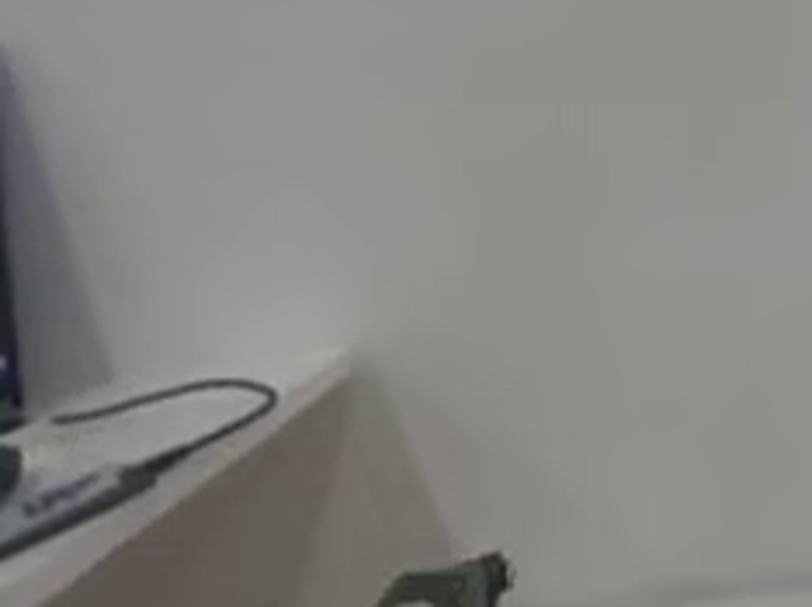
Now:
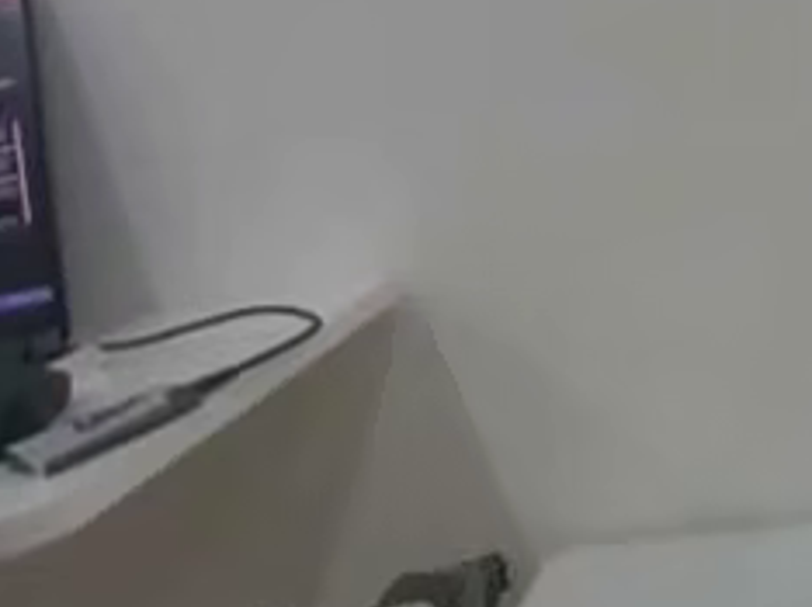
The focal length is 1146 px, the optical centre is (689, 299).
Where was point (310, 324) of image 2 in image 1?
[266, 399]
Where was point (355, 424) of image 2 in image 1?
[312, 493]
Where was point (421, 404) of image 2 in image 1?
[379, 473]
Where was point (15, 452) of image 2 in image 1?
out of view
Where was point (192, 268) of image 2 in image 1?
[149, 336]
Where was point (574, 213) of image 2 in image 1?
[533, 284]
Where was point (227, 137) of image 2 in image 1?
[186, 205]
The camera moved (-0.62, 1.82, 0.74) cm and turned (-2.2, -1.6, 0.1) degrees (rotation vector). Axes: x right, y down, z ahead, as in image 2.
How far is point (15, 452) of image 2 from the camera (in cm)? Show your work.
In image 1: out of view, so can't triangulate
Depth by eye ≈ 49.5 cm
